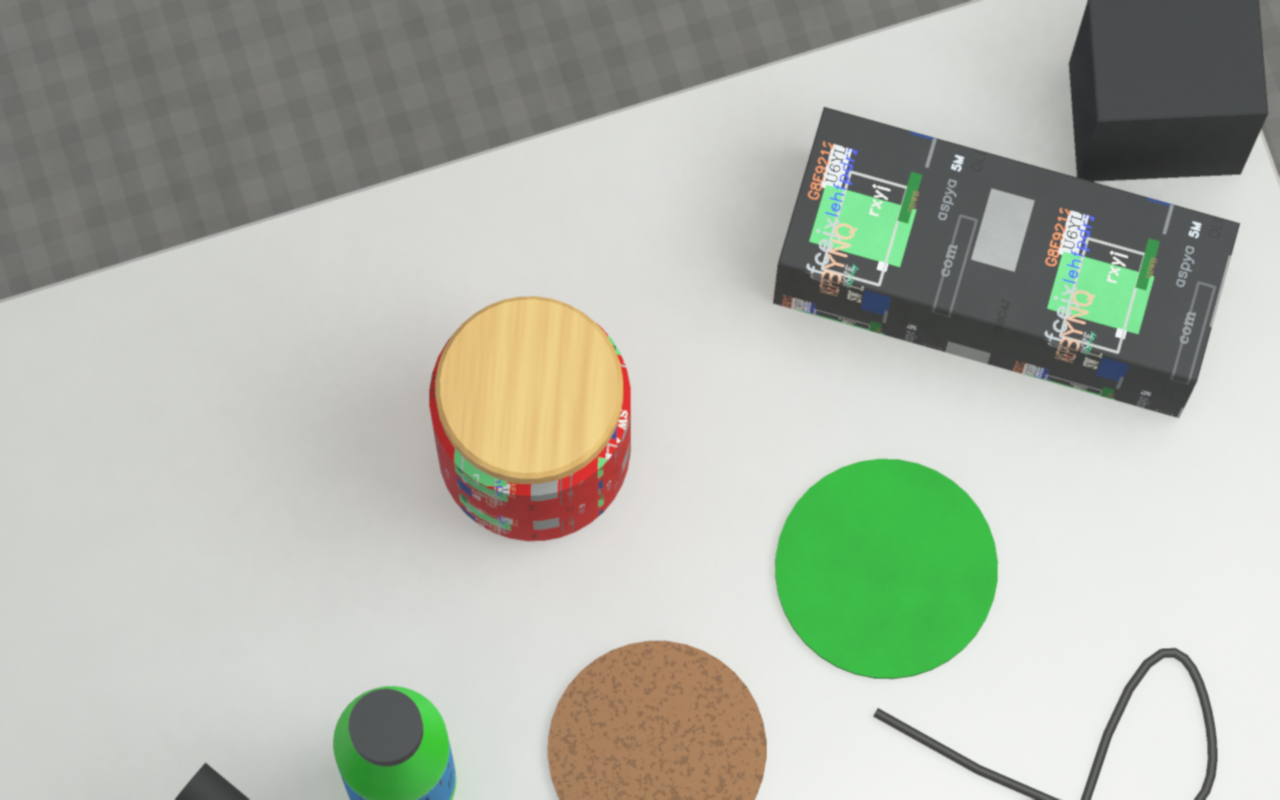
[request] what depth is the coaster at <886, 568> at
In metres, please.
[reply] 2.17m
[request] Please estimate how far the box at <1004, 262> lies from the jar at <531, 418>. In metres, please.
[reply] 0.22m
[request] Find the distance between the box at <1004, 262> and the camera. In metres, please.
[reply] 2.13m
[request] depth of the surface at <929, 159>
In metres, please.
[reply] 2.14m
